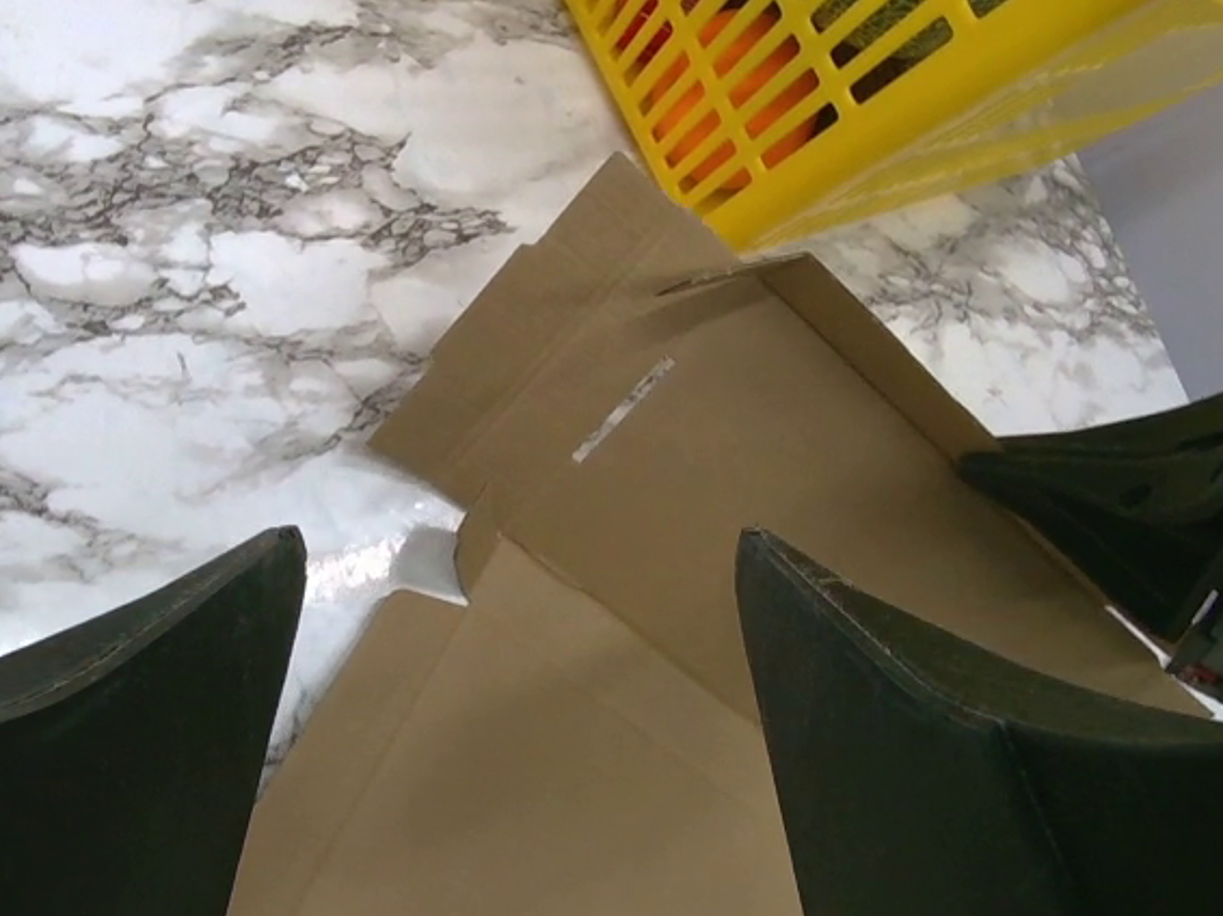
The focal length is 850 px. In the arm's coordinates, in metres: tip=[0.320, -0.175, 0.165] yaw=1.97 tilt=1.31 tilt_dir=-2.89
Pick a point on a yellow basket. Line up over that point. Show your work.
Yellow basket: at (813, 70)
Spot straight below the gripper: (310, 661)
Offset right in the image: about 0.139 m
Offset up in the image: about 0.214 m
Image right, in the arm's axes = (cos(yaw), sin(yaw)) = (cos(1.97), sin(1.97)) = (-0.389, 0.921)
Image up, in the arm's axes = (-sin(yaw), cos(yaw)) = (-0.921, -0.389)
Move = offset right * image right + offset up * image up = 0.139 * (-0.389, 0.921) + 0.214 * (-0.921, -0.389) = (-0.251, 0.045) m
Target = tip + move = (0.320, -0.175) + (-0.251, 0.045) = (0.069, -0.130) m
Distance to move = sqrt((-0.251)^2 + 0.045^2) = 0.255 m
Lined up before moving (within 0.02 m)? 0.255 >= 0.02, so no
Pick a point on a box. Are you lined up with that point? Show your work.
Box: at (530, 768)
Spot straight below the gripper: (310, 661)
Offset right in the image: about 0.079 m
Offset up in the image: about -0.031 m
Image right, in the arm's axes = (cos(yaw), sin(yaw)) = (cos(1.97), sin(1.97)) = (-0.389, 0.921)
Image up, in the arm's axes = (-sin(yaw), cos(yaw)) = (-0.921, -0.389)
Move = offset right * image right + offset up * image up = 0.079 * (-0.389, 0.921) + (-0.031) * (-0.921, -0.389) = (-0.002, 0.085) m
Target = tip + move = (0.320, -0.175) + (-0.002, 0.085) = (0.318, -0.090) m
Distance to move = sqrt((-0.002)^2 + 0.085^2) = 0.085 m
Lined up (within 0.02 m)? 0.085 >= 0.02, so no
